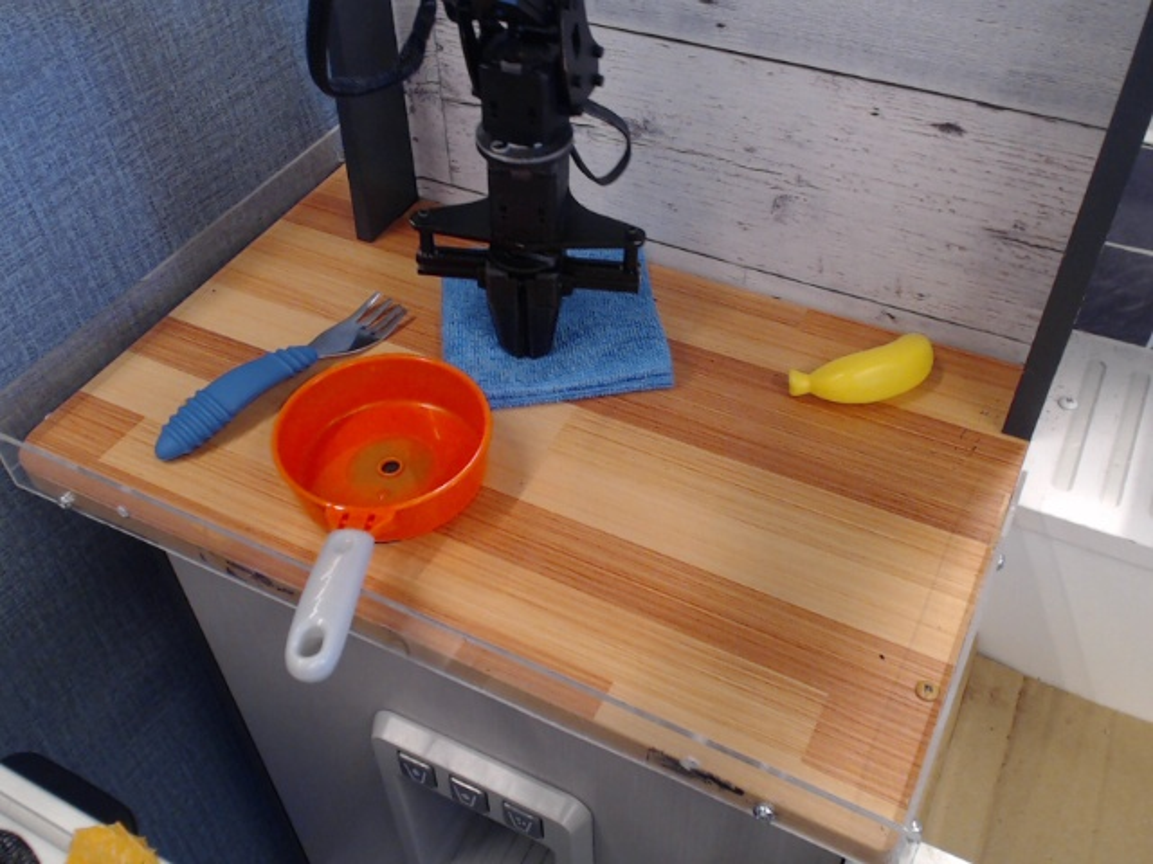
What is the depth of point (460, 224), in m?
0.481
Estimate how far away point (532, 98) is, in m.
0.425
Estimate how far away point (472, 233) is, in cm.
47.6
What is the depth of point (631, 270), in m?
0.487
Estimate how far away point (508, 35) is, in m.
0.437
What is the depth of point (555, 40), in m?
0.434
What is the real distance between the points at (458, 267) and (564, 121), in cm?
8.5
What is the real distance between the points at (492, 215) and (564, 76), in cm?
7.2
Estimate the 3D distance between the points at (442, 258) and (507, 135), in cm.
7.5
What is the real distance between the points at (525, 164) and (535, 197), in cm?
2.2
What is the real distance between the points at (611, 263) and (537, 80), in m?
0.098
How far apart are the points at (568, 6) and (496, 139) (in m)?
0.065
